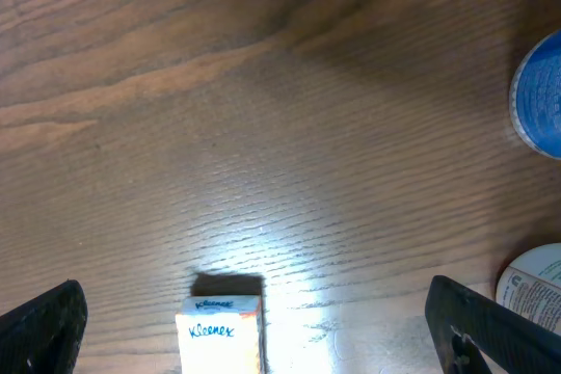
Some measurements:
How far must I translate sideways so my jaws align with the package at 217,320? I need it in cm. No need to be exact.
Left: 2 cm.
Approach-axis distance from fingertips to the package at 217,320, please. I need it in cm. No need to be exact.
About 8 cm.
